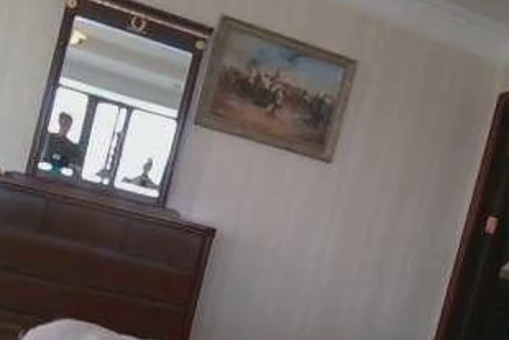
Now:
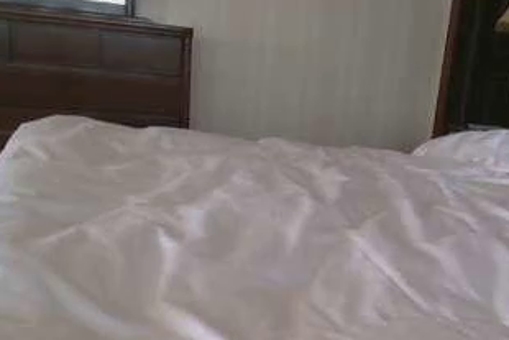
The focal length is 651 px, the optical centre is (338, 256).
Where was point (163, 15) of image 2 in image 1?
[191, 209]
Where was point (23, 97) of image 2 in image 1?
[42, 269]
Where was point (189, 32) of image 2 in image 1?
[212, 232]
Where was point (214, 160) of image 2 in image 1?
out of view
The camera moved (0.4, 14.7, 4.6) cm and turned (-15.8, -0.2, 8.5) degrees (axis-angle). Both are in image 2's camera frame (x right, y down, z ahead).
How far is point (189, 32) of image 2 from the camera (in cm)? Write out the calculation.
Same point in image 1: (212, 232)
Lens distortion: small
Without the rotation = (212, 232) rotated by (15.8, 0.2, -8.5) degrees = (193, 67)
Disparity in y = 67 - 32 = 35 px
Pixels from centre = 67 - 256 = -189 px
Depth = (focal length · move down - pixels from centre · move ahead) / disparity = (651 · 14.7 - (-189) · 4.6) / 35 = (9569.7 - (-869.4)) / 35 = 10439.1 / 35 = 298.3 cm
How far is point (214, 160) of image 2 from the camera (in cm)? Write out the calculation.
Same point in image 1: out of view, so can't triangulate
Estimated depth ≈ 123.9 cm
